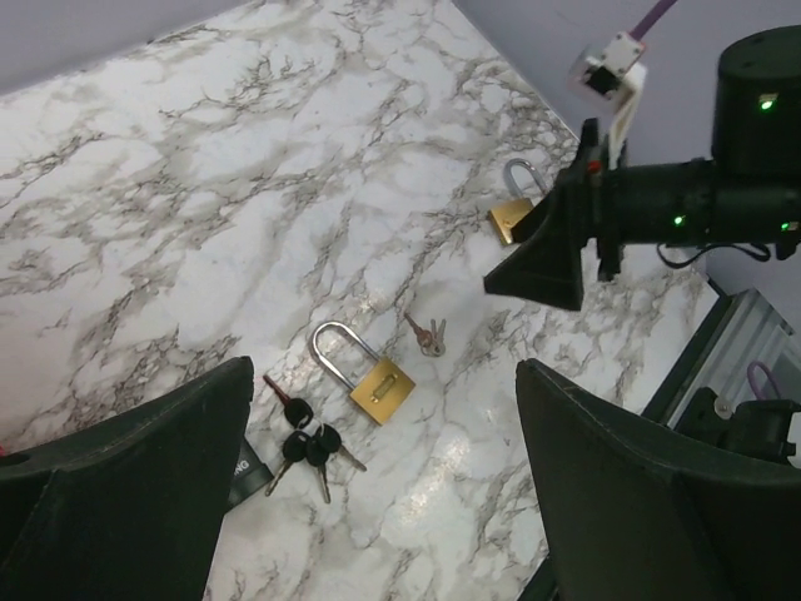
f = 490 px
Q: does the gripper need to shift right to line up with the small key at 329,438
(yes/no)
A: No.
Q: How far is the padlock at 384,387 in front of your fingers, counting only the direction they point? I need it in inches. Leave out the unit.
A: 6.8
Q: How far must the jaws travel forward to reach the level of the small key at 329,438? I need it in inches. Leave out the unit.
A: 4.7
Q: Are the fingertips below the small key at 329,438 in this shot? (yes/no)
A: No.
